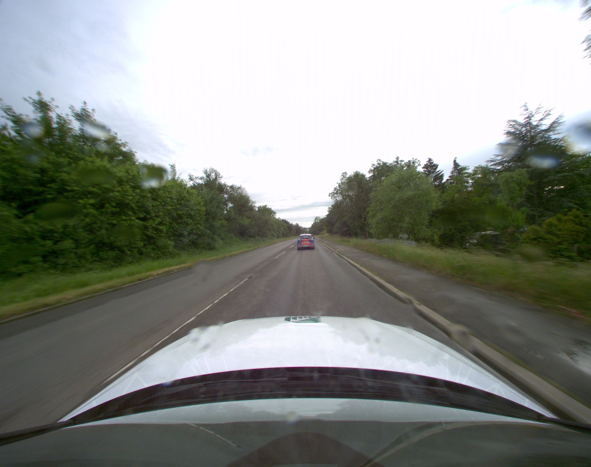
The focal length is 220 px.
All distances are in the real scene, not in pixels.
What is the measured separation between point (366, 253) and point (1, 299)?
15205mm

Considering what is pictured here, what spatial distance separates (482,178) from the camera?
24.1 metres

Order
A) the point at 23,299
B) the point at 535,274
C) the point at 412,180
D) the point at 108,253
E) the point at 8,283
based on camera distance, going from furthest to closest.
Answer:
the point at 412,180 > the point at 108,253 > the point at 8,283 > the point at 23,299 > the point at 535,274

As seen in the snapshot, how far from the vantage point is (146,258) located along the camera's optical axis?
45.6 feet

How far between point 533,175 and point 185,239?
29197mm

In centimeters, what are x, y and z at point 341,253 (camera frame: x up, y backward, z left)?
(-147, -1522, -289)

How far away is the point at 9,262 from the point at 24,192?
6223 mm

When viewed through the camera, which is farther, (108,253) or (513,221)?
(513,221)

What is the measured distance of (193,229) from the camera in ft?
65.3

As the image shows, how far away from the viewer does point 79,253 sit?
1054cm

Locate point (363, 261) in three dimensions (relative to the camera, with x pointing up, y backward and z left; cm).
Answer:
(-143, -1079, -312)

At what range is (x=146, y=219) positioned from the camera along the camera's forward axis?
15307mm

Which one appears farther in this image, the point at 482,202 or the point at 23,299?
the point at 482,202

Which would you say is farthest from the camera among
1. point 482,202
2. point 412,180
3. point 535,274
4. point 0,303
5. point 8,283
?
point 482,202

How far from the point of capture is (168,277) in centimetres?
929

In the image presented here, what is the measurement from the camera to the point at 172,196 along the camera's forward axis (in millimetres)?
16740

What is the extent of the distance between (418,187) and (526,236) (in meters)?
8.52

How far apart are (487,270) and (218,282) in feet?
24.9

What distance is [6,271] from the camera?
26.4 ft

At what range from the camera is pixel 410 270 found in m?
8.18

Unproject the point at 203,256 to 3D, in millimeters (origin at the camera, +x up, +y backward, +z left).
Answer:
(-1913, -17940, 7783)

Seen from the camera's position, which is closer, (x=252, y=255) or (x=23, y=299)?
(x=23, y=299)

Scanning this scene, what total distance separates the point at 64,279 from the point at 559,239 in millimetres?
28158
